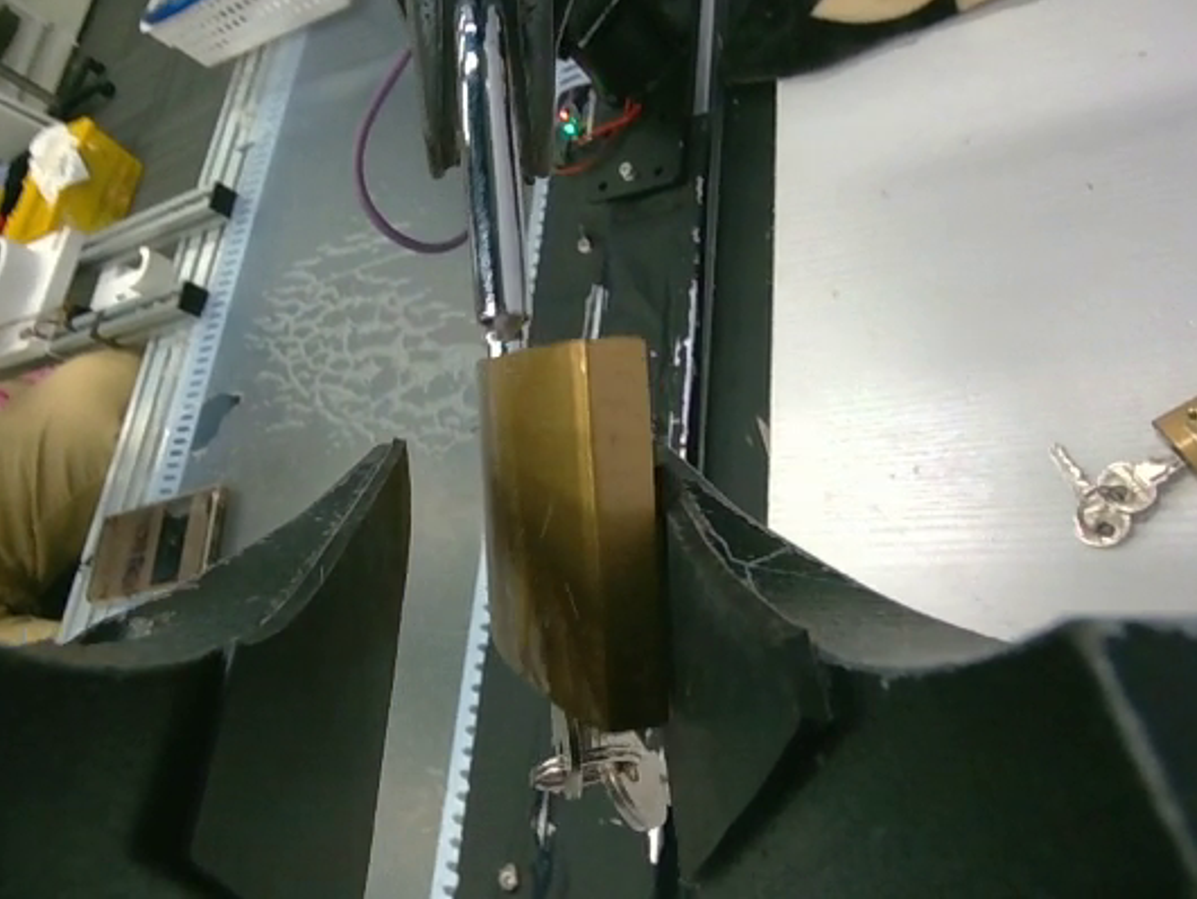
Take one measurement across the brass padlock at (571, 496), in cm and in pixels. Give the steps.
Physical size ≈ 5.0 cm
Edges: (564, 343), (582, 720)
Size in pixels = √((582 - 564)² + (720 - 343)²) = 377 px
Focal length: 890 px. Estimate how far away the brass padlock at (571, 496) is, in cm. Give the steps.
Distance from the camera = focal length × physical size / size in pixels = 890 × 5.0 / 377 = 11.8 cm
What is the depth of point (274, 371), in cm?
70.9
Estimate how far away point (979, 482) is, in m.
0.373
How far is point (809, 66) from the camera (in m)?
0.505
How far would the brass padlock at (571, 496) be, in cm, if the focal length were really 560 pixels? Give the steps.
Distance from the camera = focal length × physical size / size in pixels = 560 × 5.0 / 377 = 7.4 cm
